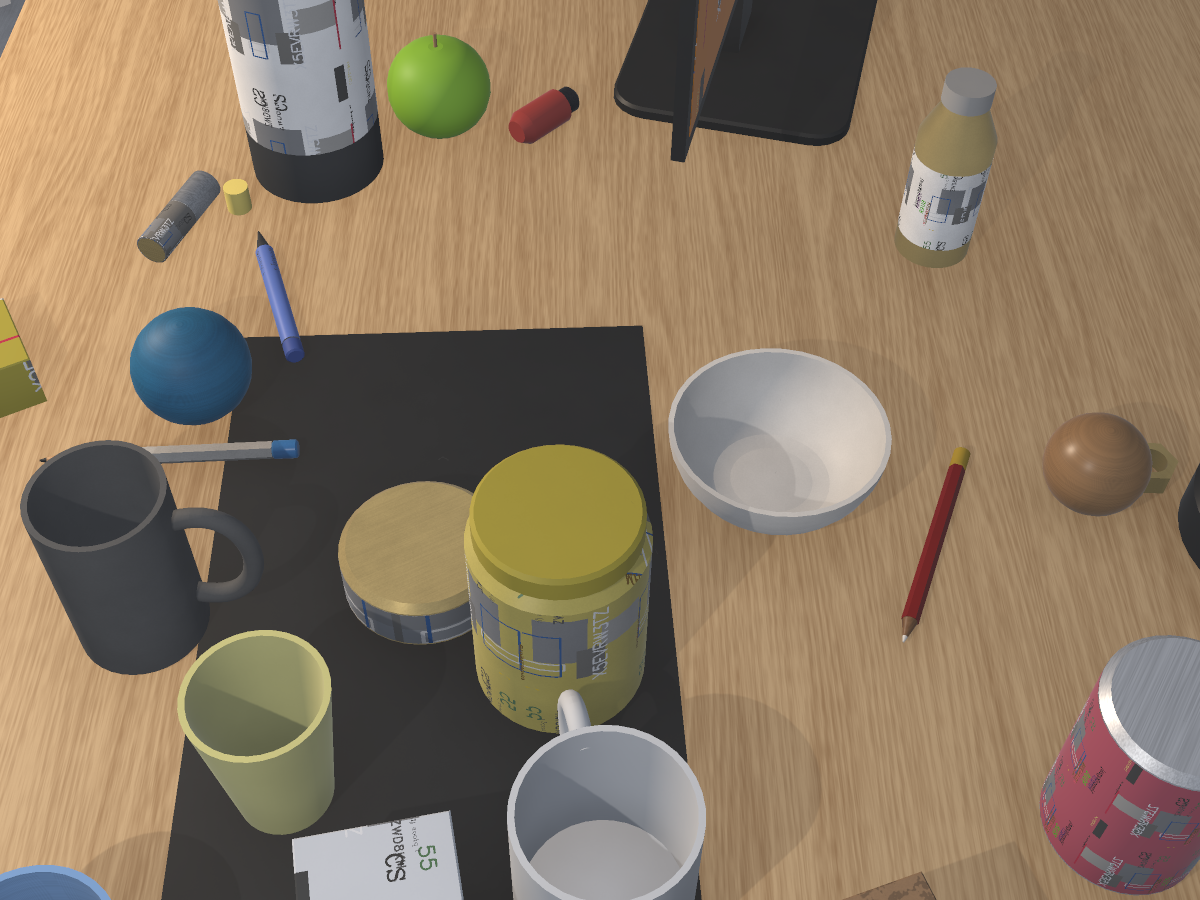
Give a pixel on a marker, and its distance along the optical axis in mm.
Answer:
(279,301), 886 mm

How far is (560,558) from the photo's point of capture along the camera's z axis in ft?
2.038

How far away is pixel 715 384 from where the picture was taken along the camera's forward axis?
819 millimetres

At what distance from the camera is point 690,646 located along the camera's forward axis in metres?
0.747

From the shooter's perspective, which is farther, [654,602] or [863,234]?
[863,234]

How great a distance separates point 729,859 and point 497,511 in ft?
0.646

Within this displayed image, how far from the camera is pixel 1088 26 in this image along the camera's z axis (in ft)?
3.641

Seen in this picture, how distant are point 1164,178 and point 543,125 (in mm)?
427

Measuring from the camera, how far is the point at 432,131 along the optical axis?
98.5cm

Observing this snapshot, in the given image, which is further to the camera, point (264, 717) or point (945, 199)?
point (945, 199)

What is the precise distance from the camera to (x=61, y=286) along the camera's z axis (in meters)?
0.912

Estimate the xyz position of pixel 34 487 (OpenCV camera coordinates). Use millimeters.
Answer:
(-263, 17, 675)

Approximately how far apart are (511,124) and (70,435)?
1.193 ft

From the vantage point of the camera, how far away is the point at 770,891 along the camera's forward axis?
663 mm

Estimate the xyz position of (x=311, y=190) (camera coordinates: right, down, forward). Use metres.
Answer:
(-0.190, -0.171, 0.958)

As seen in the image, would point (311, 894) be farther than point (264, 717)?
No

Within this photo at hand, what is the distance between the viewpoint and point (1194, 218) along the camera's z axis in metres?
0.968

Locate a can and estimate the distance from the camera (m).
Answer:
(1132, 772), 0.595 m

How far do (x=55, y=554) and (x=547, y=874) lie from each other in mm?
265
